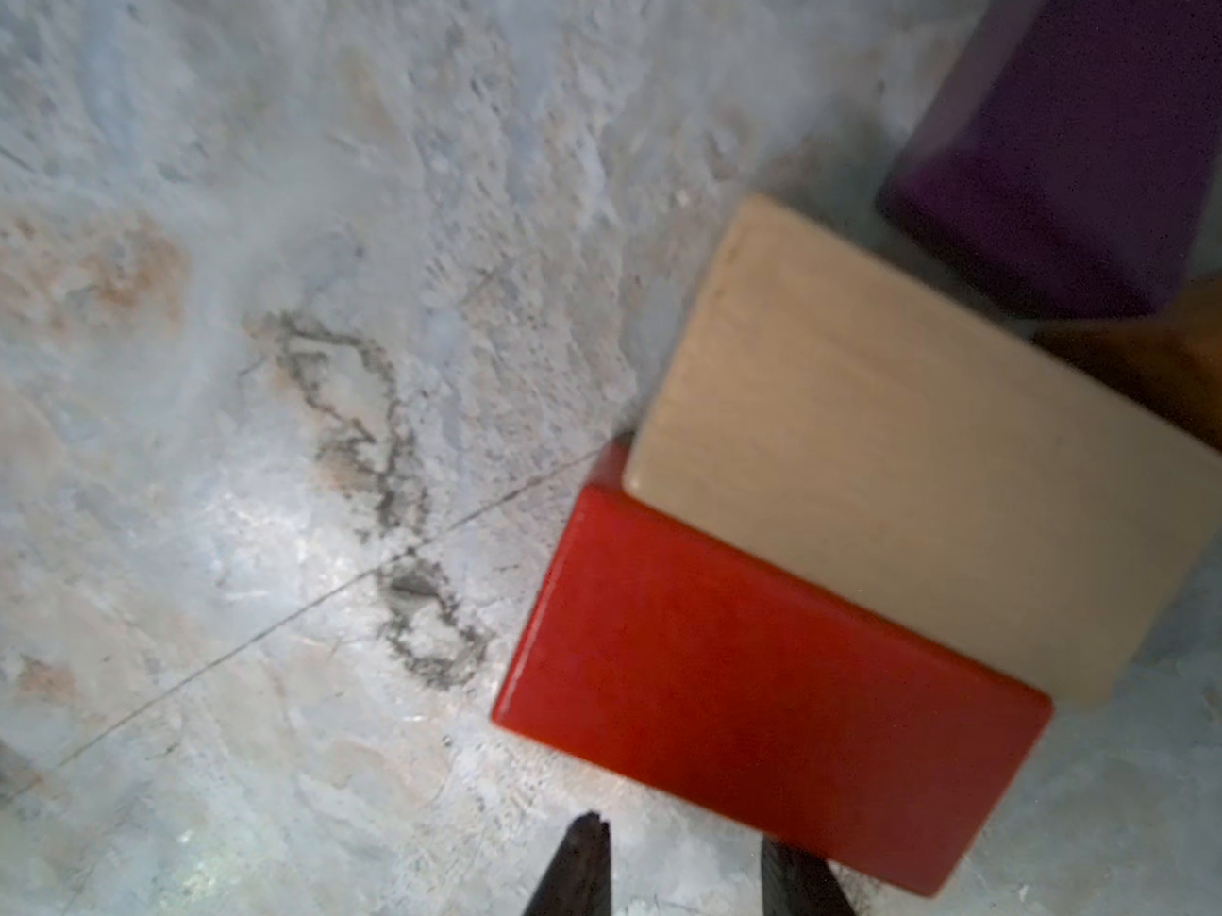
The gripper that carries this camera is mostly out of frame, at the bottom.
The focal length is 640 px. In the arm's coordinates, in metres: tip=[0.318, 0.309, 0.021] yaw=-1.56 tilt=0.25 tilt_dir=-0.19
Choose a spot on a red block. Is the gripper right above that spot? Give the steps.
Red block: at (763, 689)
Spot straight below the gripper: (673, 834)
Offset right in the image ≈ 0.010 m
Offset up in the image ≈ 0.036 m
Image right, in the arm's axes = (cos(yaw), sin(yaw)) = (cos(-1.56), sin(-1.56)) = (0.011, -1.000)
Image up, in the arm's axes = (-sin(yaw), cos(yaw)) = (1.000, 0.011)
Move = offset right * image right + offset up * image up = 0.010 * (0.011, -1.000) + 0.036 * (1.000, 0.011) = (0.036, -0.010) m
New position = tip + move = (0.318, 0.309) + (0.036, -0.010) = (0.354, 0.299) m
Length of the move = sqrt(0.036^2 + (-0.010)^2) = 0.037 m
Lined up (within 0.02 m)? 0.037 >= 0.02, so no
